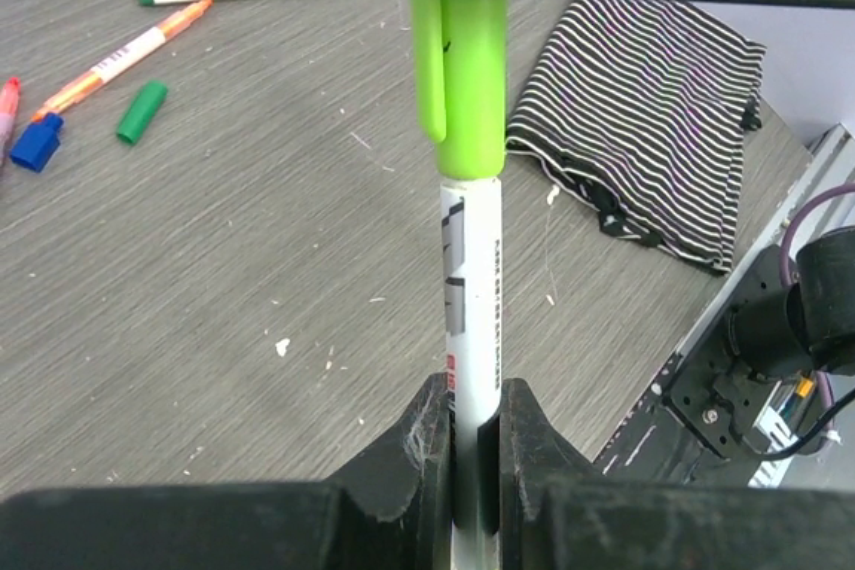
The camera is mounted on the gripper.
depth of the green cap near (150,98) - 34.0 cm
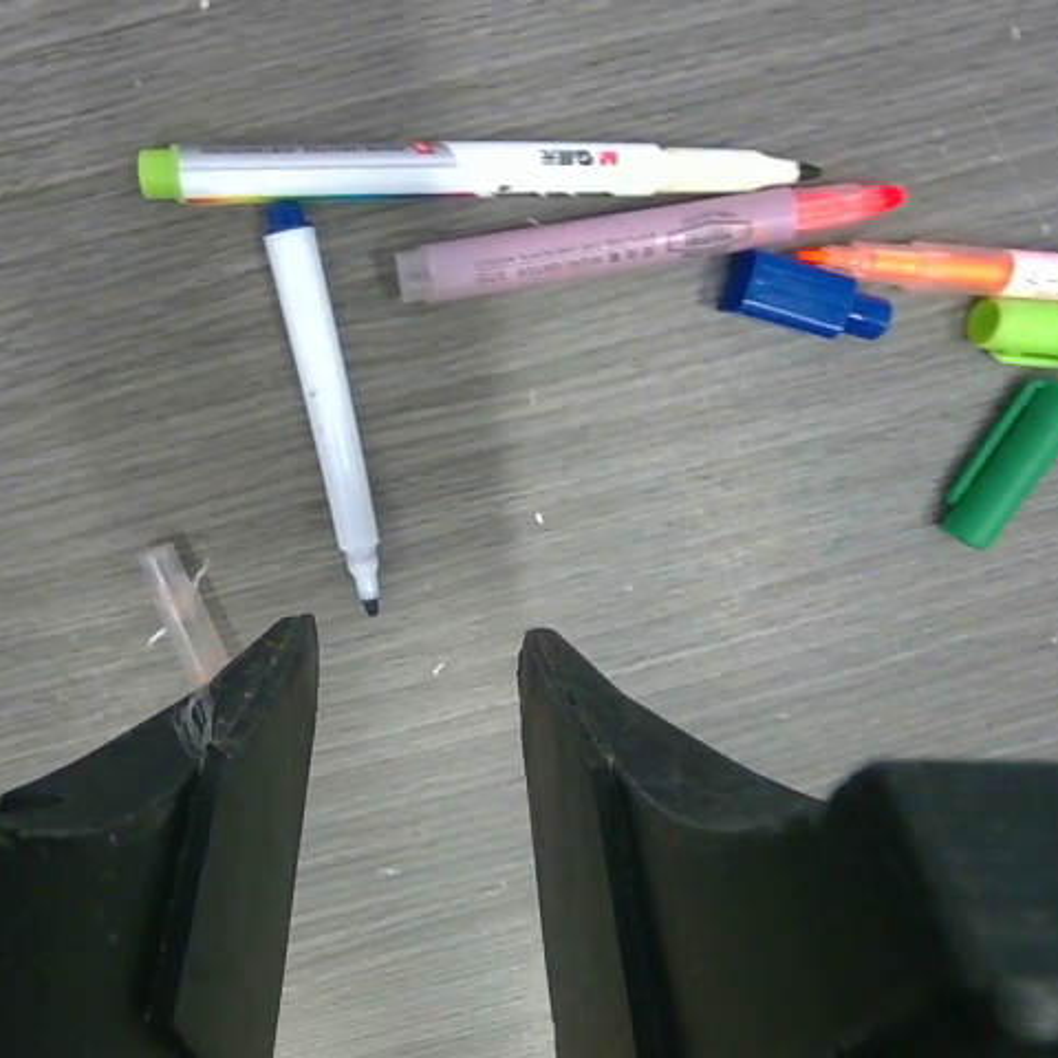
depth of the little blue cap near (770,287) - 17.4 cm
